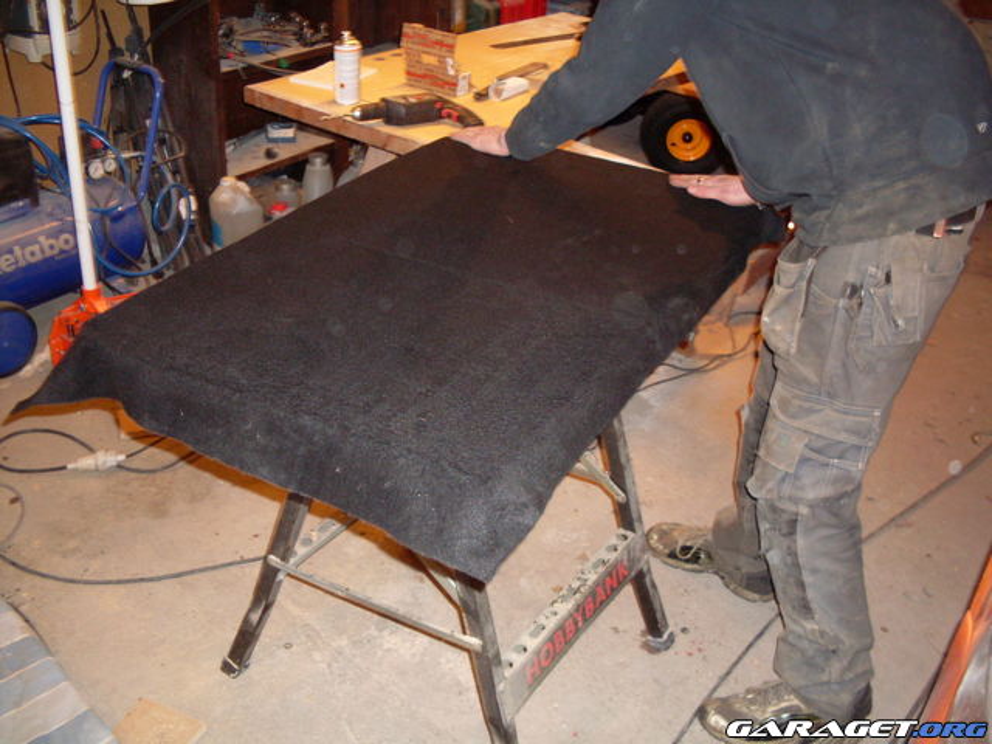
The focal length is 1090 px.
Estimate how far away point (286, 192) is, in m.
3.904
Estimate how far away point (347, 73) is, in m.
2.605
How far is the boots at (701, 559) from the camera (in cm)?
236.2
